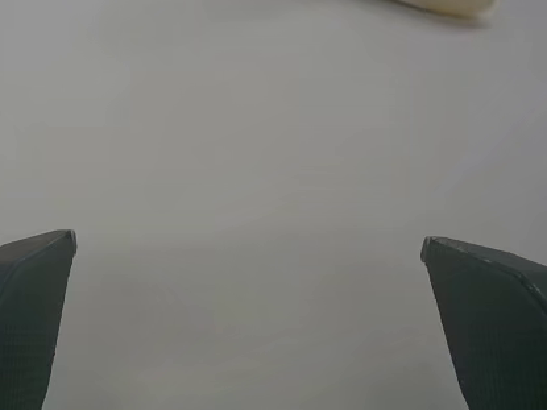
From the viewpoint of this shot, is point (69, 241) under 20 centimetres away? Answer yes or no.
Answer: yes
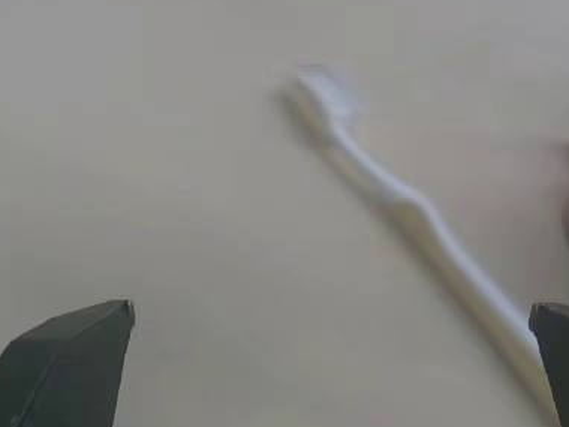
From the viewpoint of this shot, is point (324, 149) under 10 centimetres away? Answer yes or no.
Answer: no
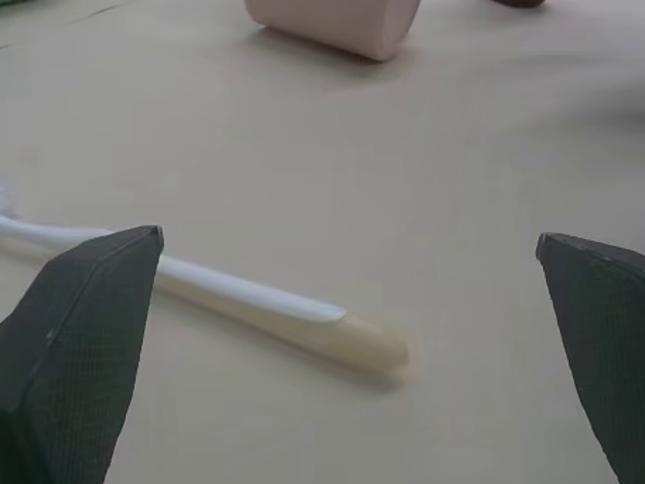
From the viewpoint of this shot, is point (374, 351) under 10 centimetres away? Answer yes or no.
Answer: no
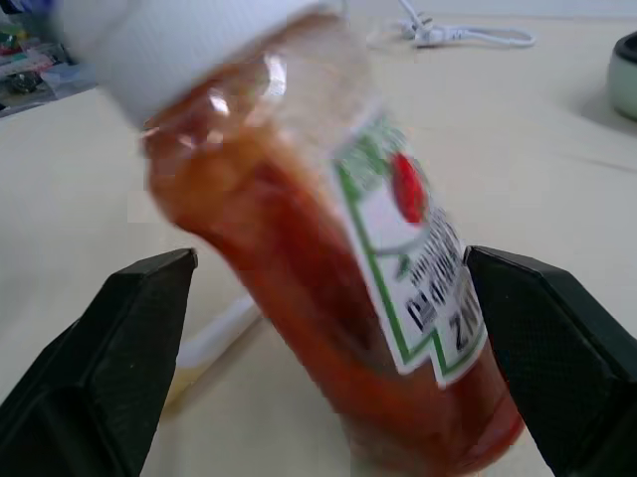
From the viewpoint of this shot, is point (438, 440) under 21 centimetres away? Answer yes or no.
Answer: yes
